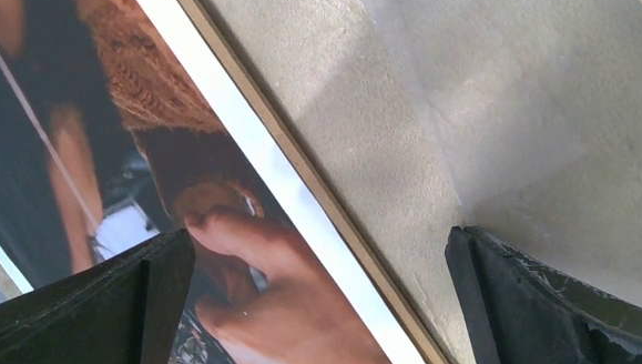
When the surface at (478, 23) and the surface at (193, 98) are compared by camera distance, the farther is the surface at (193, 98).
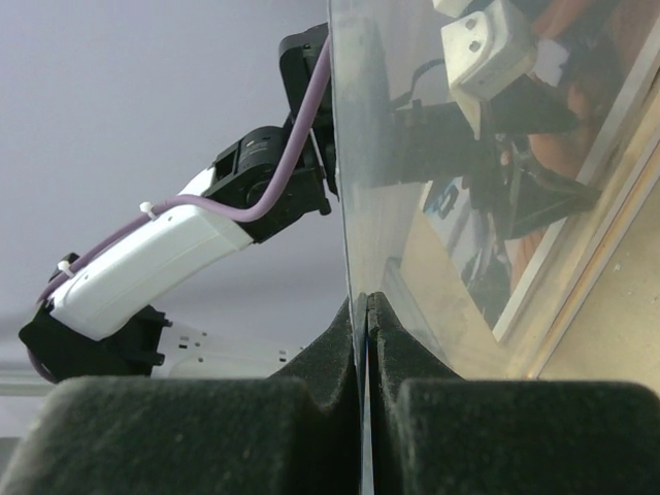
When the surface at (609, 147) and the surface at (255, 92) are compared by camera distance, the farther is the surface at (255, 92).
